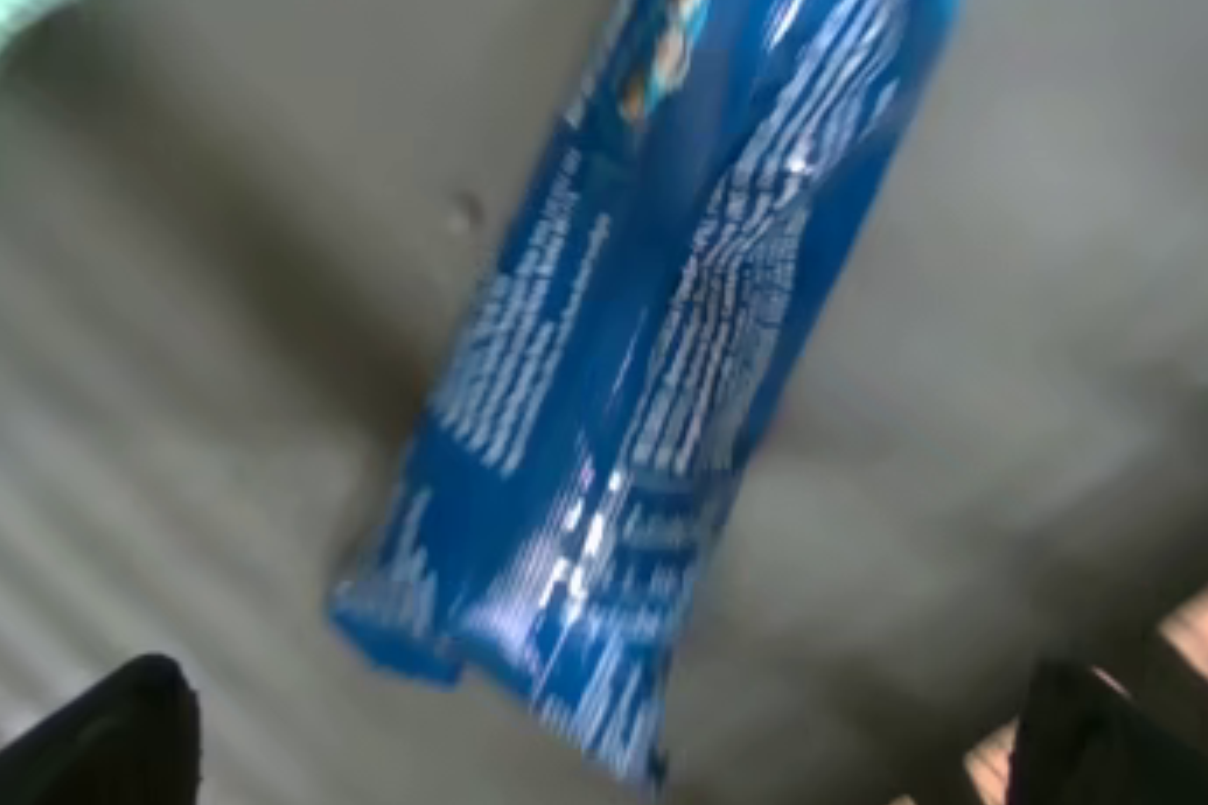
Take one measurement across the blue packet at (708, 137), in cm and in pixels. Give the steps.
True size ≈ 4.6 cm
Edge pixels: (584, 77), (861, 212)
Size in pixels = √((861 - 584)² + (212 - 77)²) = 308 px
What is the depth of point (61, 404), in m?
0.193
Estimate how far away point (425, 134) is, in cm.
17.9
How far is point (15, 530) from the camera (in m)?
0.198
